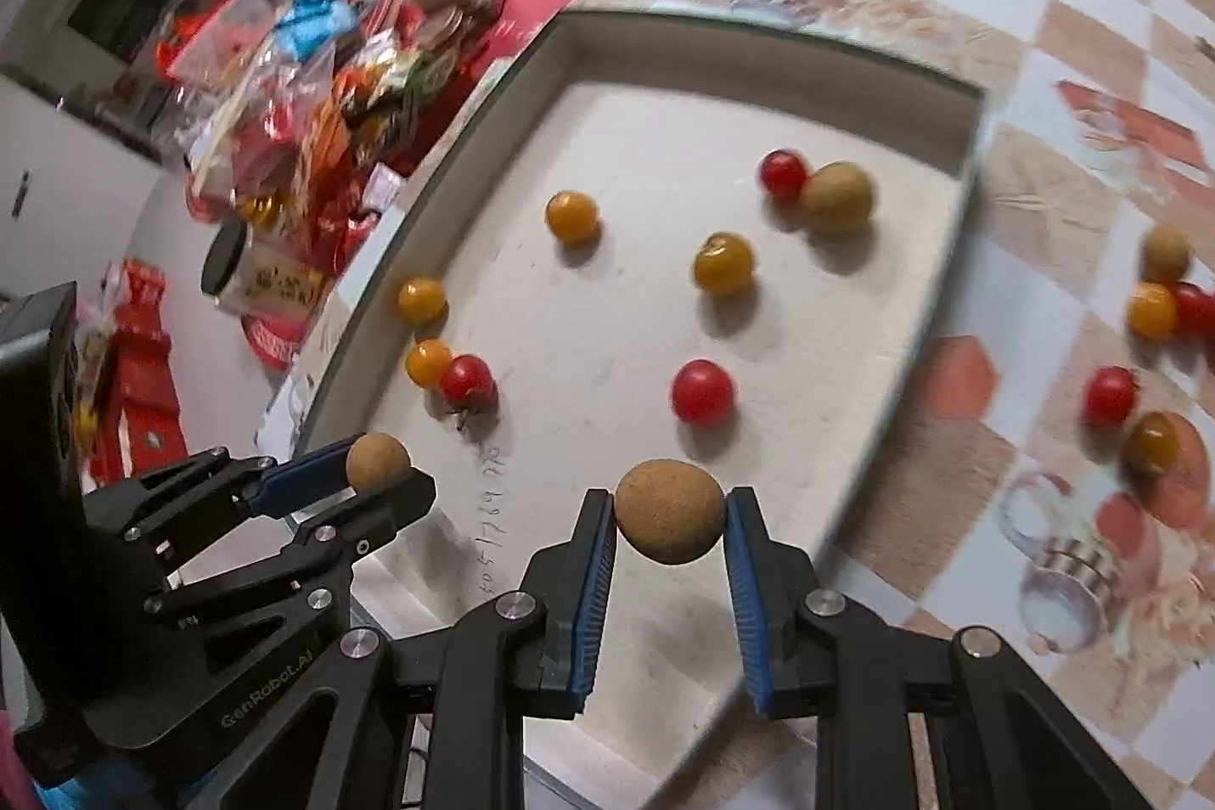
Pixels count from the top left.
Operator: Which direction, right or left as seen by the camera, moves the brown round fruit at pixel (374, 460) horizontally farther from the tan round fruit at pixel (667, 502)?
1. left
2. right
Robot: 1
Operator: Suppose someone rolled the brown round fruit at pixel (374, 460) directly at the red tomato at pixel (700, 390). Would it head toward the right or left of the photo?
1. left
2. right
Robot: 2
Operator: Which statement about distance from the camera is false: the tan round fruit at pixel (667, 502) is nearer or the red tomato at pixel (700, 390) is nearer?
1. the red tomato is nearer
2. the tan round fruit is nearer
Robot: 1
